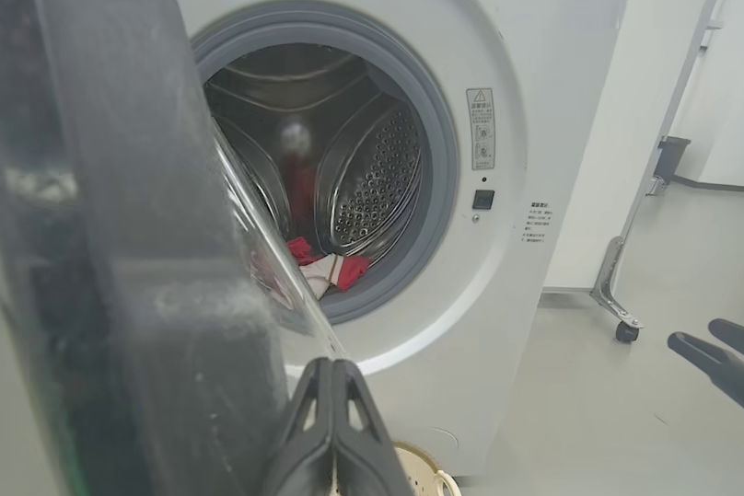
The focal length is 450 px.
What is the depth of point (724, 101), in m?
2.54
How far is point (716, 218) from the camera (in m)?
2.22
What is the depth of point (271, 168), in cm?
78.2
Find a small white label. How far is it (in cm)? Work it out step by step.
Position in the image: (482, 109)
Edges: (479, 89), (486, 168)
Size in the image = √((486 − 479)² + (168 − 89)²) = 79 px
Real size ≈ 7.7 cm
Depth = focal length × real size ÷ size in the image = 450 × 7.7 ÷ 79 = 43.9 cm
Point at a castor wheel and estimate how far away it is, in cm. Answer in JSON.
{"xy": [624, 331], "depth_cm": 112.2}
